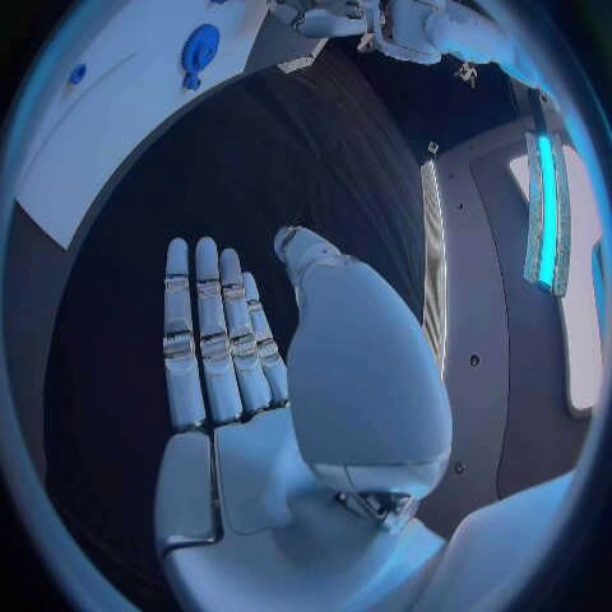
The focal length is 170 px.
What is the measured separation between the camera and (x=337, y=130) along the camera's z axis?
2.840 ft

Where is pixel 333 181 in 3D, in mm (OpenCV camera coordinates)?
(164, -522, 804)

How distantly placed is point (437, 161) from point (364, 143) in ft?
5.51

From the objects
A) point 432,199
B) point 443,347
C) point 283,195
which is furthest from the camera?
point 432,199

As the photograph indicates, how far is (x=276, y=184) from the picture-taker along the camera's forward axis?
0.64 metres

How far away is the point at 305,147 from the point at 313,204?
10.73 inches

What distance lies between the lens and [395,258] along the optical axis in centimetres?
107.0

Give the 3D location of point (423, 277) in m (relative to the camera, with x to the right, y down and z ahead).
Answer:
(1.119, -0.212, 1.340)

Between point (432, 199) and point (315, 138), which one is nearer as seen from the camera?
point (315, 138)

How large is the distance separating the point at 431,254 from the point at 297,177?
1.47 meters

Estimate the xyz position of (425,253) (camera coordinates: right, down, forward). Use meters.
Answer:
(1.211, -0.418, 1.408)

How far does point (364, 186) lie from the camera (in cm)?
94.1

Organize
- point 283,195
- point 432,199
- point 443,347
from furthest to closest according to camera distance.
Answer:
point 432,199
point 443,347
point 283,195

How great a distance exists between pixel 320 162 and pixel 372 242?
0.47m

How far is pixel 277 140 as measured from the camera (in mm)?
642

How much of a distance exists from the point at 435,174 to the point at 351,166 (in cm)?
175.7

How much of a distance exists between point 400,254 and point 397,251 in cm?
5.8

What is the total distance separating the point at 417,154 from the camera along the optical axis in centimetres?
178.2

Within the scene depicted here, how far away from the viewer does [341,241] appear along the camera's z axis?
804mm

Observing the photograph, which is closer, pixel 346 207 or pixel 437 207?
pixel 346 207

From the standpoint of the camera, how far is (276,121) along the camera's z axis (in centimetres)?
64.0

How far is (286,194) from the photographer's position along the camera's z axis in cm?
66.0
